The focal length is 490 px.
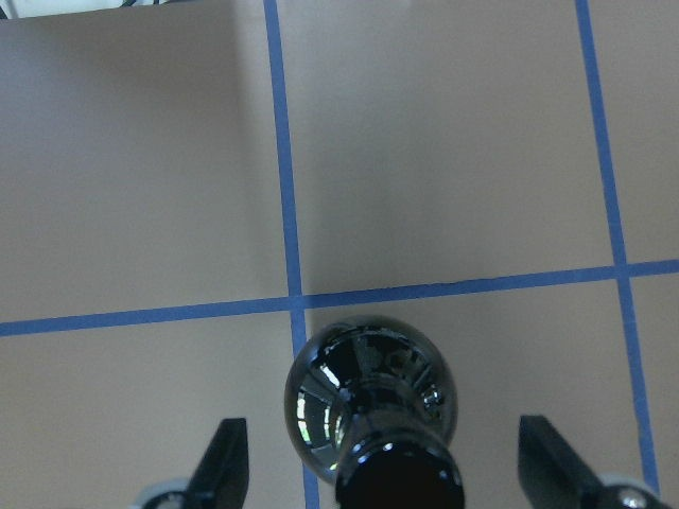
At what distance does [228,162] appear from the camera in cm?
36.9

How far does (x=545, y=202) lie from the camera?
36.8 centimetres

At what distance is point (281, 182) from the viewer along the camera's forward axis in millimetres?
368

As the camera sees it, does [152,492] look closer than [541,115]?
Yes

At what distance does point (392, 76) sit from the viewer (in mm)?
376

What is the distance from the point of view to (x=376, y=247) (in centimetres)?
36.4

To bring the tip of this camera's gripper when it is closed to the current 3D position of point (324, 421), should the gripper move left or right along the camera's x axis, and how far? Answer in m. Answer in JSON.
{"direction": "left", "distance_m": 0.020}

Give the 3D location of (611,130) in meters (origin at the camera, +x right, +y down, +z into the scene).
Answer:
(0.204, -0.094, 0.373)

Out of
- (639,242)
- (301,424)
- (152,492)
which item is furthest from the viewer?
(639,242)

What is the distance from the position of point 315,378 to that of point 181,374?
0.194m

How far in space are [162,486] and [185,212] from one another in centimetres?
19.6

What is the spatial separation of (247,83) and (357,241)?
0.147 m

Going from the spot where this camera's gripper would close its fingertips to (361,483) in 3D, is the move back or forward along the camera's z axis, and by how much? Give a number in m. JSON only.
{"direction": "back", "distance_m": 0.052}

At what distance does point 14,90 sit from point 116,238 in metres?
0.141

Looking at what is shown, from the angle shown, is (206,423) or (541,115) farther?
(541,115)

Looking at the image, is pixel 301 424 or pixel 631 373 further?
pixel 631 373

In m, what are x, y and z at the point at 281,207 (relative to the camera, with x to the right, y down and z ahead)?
(-0.047, -0.035, 0.366)

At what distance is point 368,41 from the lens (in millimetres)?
378

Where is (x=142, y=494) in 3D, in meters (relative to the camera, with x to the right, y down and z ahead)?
(-0.141, 0.170, 0.344)

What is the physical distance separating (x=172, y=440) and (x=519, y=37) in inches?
15.66

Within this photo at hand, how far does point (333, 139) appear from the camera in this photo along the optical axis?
1.218ft

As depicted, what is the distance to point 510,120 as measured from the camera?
0.373 m

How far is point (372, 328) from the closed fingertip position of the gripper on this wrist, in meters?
0.052

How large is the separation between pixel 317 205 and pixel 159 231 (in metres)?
0.119

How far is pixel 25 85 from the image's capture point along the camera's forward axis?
1.225 ft

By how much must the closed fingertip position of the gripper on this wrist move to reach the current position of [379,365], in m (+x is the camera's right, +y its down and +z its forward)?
(0.002, -0.015, 0.030)

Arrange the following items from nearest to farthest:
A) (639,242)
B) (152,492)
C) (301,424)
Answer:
(301,424), (152,492), (639,242)
